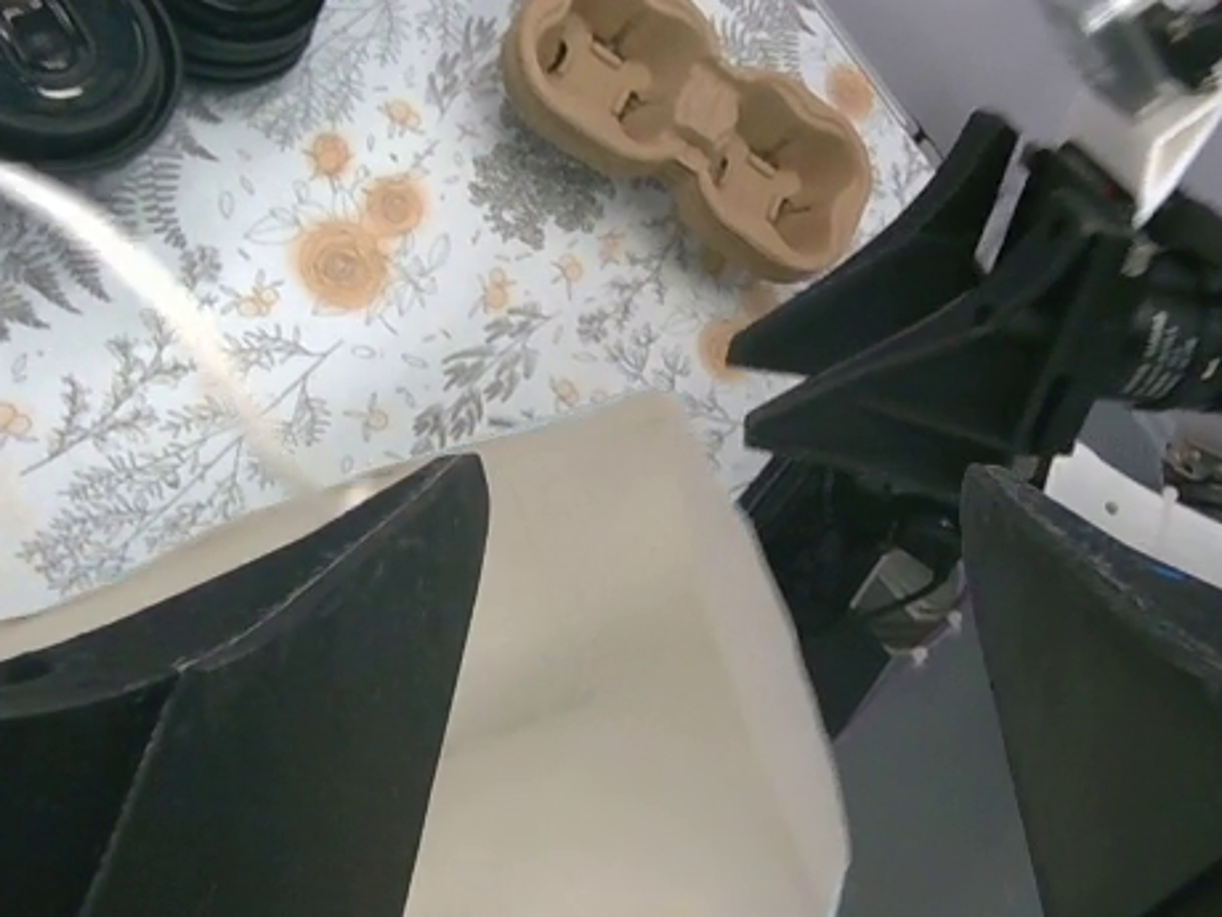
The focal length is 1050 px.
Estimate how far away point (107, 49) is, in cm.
36.6
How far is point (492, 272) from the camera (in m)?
0.543
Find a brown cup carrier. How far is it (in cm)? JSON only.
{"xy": [617, 73], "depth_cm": 57.5}
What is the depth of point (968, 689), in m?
0.663
